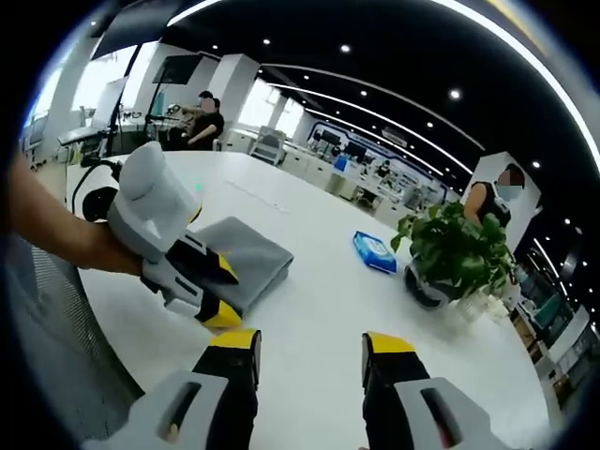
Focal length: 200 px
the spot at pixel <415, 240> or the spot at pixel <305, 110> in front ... The spot at pixel <415, 240>
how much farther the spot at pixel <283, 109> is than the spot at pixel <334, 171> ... 2.2 m
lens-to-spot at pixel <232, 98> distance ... 3.5 m
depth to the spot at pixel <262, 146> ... 2.8 m
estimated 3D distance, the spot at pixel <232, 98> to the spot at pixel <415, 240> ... 4.9 m
